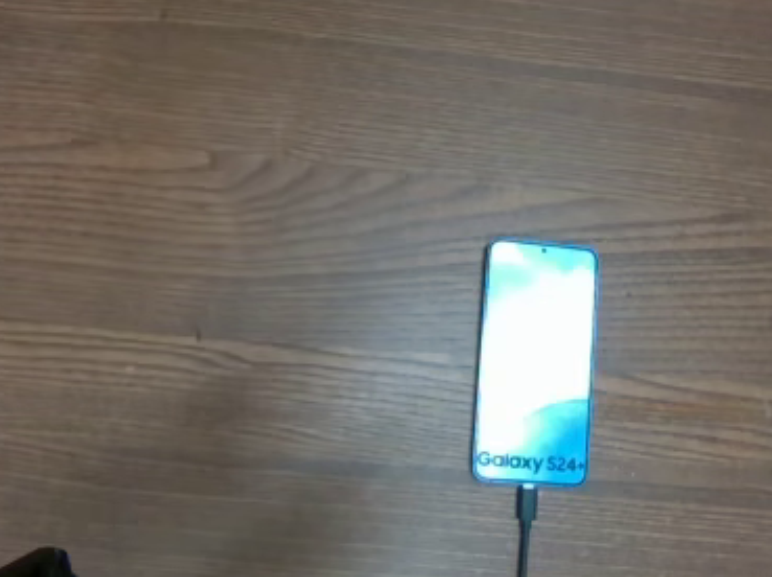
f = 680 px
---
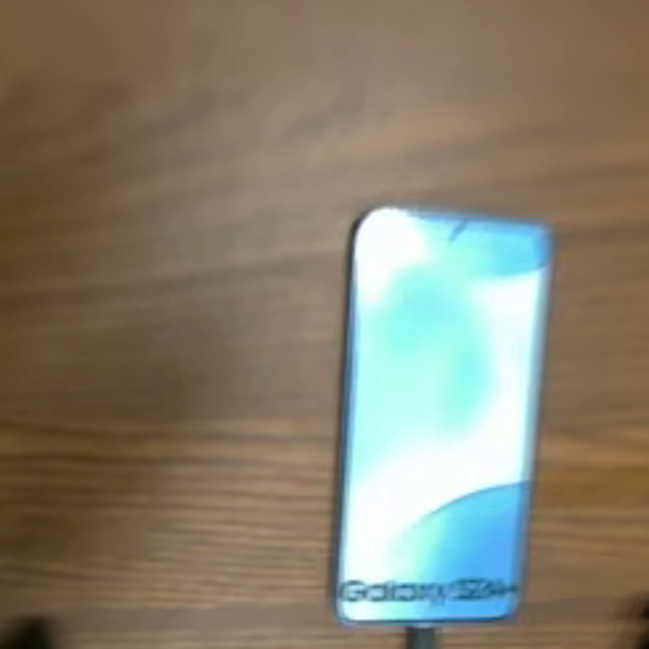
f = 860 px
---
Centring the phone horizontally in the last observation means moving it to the left.
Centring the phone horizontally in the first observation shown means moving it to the left.
